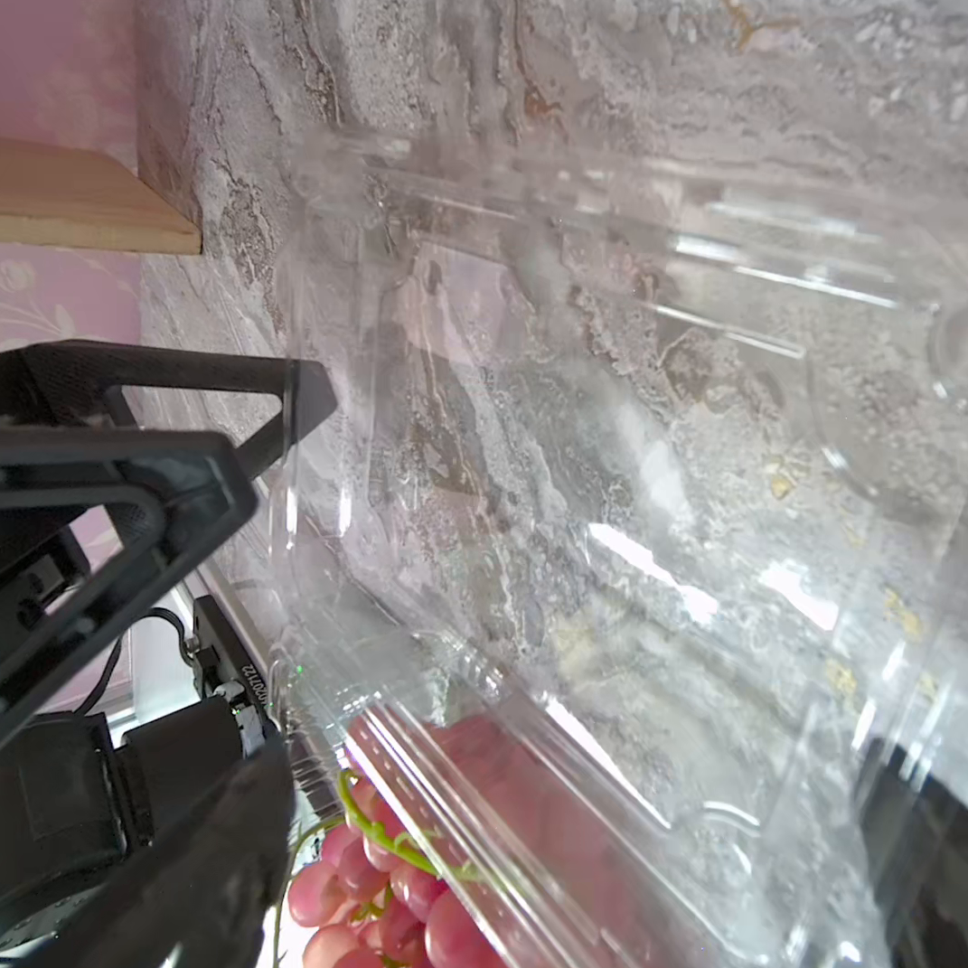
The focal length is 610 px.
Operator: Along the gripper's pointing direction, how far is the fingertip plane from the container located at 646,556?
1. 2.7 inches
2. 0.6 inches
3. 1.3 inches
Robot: 1
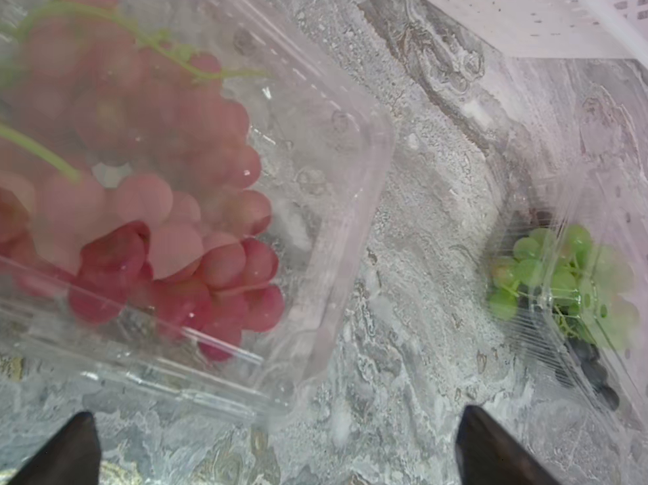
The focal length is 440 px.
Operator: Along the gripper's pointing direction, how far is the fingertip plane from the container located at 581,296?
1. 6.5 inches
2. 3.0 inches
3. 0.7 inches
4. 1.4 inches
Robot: 1
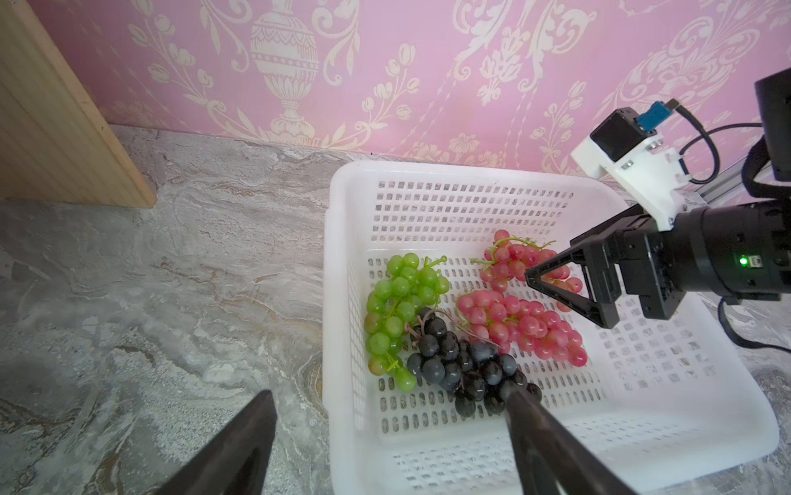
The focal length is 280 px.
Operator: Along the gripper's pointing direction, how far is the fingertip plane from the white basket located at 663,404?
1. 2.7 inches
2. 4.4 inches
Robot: 2
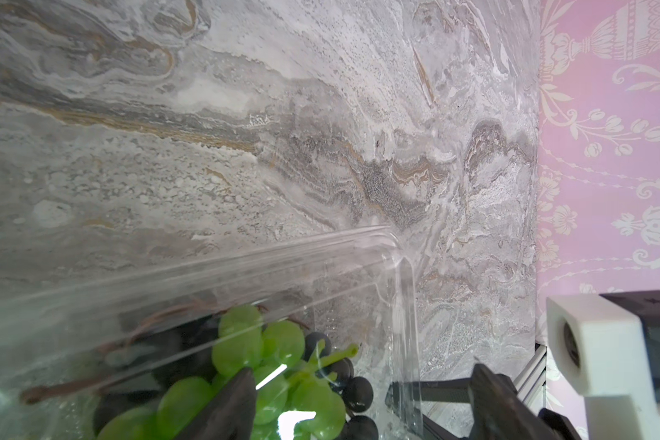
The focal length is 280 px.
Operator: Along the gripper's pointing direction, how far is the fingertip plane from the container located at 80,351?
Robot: 0.6 inches
